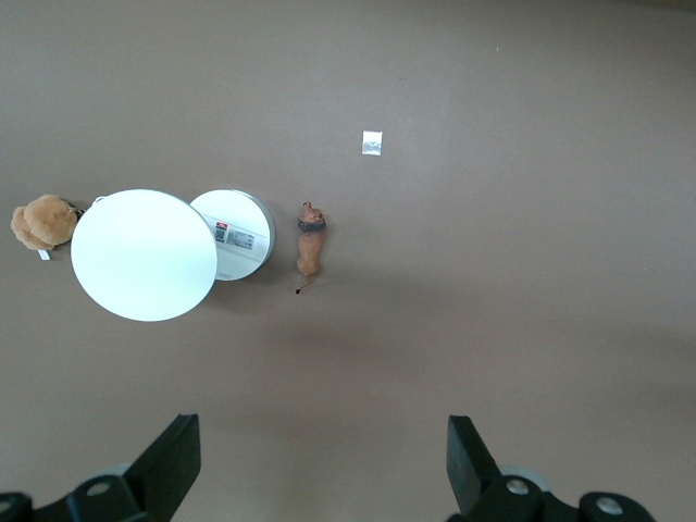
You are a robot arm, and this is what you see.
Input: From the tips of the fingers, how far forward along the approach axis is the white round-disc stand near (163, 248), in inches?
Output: 7.9 inches forward.
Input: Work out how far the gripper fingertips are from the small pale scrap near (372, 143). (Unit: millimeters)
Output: About 446 millimeters.
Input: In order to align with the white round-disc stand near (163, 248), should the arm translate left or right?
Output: Easy: left.
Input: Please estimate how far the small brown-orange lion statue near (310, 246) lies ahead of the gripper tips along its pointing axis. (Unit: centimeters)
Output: 36.9 centimeters in the pointing direction.
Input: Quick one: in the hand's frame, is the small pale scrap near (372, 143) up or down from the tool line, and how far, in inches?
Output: The gripper's vertical error to the small pale scrap near (372, 143), expressed in its own frame, is 7.4 inches up.
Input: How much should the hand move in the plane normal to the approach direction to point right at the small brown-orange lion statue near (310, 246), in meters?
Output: It's 0.041 meters left and 0.054 meters up in the gripper's frame.
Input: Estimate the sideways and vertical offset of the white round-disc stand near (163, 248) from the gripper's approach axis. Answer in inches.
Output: The in-plane displacement from the gripper axis to the white round-disc stand near (163, 248) amounts to 5.9 inches left and 2.4 inches up.
